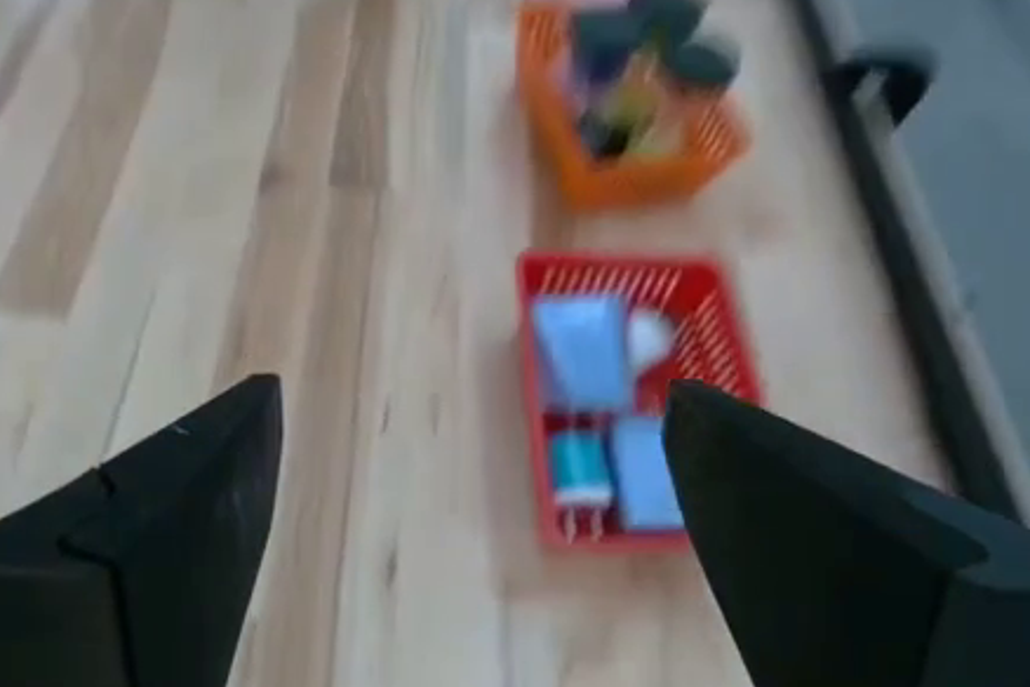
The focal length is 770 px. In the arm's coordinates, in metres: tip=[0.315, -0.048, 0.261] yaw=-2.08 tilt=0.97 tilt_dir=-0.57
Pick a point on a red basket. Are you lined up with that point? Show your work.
Red basket: at (676, 285)
Where the gripper would land if it went straight down: (368, 672)
Gap right in the picture ≈ 0.160 m
Gap up in the picture ≈ 0.187 m
Picture right, in the arm's axes = (cos(yaw), sin(yaw)) = (cos(-2.08), sin(-2.08)) = (-0.487, -0.873)
Picture up, in the arm's axes = (-sin(yaw), cos(yaw)) = (0.873, -0.487)
Move = gap right * picture right + gap up * picture up = 0.160 * (-0.487, -0.873) + 0.187 * (0.873, -0.487) = (0.085, -0.231) m
Target = tip + move = (0.315, -0.048) + (0.085, -0.231) = (0.400, -0.279) m
Distance to move = sqrt(0.085^2 + (-0.231)^2) = 0.246 m
Lined up (within 0.02 m)? 0.246 >= 0.02, so no
